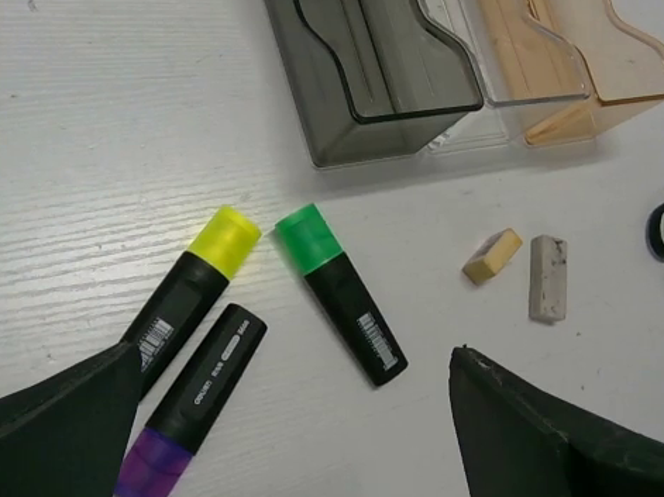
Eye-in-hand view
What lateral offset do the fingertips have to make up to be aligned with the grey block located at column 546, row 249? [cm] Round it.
Close to 16cm right.
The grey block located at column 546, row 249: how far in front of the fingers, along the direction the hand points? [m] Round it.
It's 0.17m.
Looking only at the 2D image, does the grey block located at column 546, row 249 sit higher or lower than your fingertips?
In the 2D image, the grey block located at column 546, row 249 appears higher than the fingertips.
